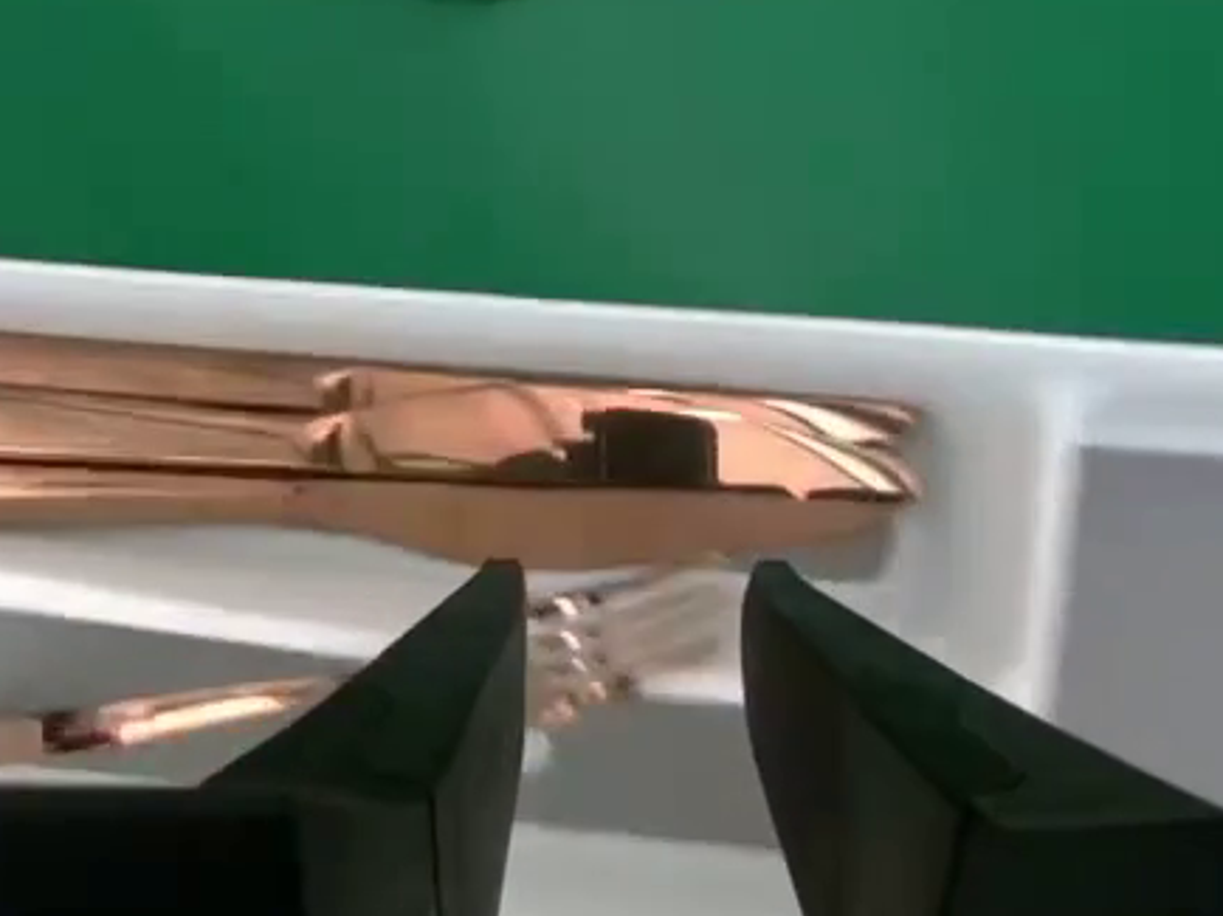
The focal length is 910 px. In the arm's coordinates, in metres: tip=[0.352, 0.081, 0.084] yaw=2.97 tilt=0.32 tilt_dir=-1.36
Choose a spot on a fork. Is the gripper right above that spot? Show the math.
Fork: pixel (610, 621)
Going straight down, the gripper lands at: (640, 500)
Offset right in the image ≈ -0.006 m
Offset up in the image ≈ -0.024 m
Image right, in the arm's axes = (cos(yaw), sin(yaw)) = (cos(2.97), sin(2.97)) = (-0.985, 0.171)
Image up, in the arm's axes = (-sin(yaw), cos(yaw)) = (-0.171, -0.985)
Move = offset right × image right + offset up × image up = -0.006 × (-0.985, 0.171) + (-0.024) × (-0.171, -0.985) = (0.010, 0.023) m
Target = tip + move = (0.352, 0.081) + (0.010, 0.023) = (0.362, 0.104) m
Distance to move = √(0.010² + 0.023²) = 0.025 m
Lined up (within 0.02 m)? 0.025 ≥ 0.02, so no
